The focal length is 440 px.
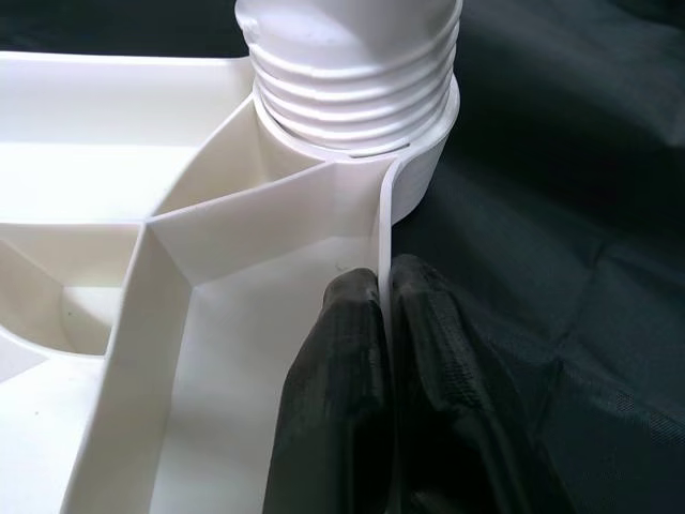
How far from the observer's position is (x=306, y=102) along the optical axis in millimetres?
114

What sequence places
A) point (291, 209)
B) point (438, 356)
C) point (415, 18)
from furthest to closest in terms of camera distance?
point (291, 209) → point (415, 18) → point (438, 356)

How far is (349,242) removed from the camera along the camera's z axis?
0.491 ft

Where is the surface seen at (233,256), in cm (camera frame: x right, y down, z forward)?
(-3.6, 0.0, 14.1)

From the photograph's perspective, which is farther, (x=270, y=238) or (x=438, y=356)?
(x=270, y=238)

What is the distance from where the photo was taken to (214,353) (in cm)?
13.6

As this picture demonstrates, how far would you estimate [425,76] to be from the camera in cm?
11.1

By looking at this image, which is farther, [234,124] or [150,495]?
[234,124]

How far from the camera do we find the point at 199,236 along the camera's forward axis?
129 mm

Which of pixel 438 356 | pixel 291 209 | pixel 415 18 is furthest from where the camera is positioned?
pixel 291 209

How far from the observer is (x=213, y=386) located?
0.13 metres

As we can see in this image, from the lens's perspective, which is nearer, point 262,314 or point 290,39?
point 290,39

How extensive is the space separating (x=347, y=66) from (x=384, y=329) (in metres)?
0.06

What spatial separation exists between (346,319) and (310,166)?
70mm

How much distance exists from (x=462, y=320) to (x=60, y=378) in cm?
13.2

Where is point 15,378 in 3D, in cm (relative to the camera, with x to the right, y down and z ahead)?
(-10.5, 3.9, 13.8)

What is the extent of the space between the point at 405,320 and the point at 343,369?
0.01 metres

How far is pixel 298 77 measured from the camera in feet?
0.36

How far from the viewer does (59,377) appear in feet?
0.45

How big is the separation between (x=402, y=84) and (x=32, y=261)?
0.13 m

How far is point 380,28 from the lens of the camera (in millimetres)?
97

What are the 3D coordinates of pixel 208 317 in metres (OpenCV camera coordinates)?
(-0.045, 0.020, 0.141)

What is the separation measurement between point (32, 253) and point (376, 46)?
0.420 feet
